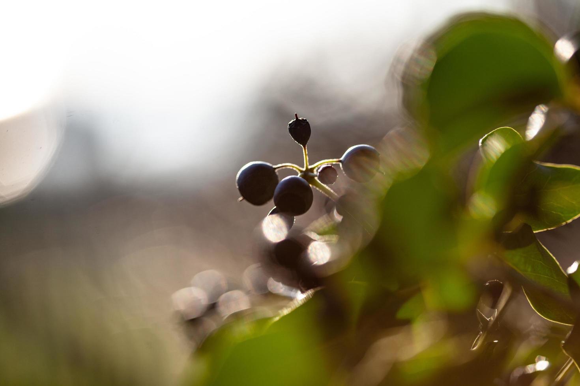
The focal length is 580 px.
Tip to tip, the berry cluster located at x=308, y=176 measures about 2.3 centimeters.
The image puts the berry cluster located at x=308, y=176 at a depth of 9.3 centimeters.
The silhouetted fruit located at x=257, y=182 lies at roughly 10.4 centimeters from the camera.
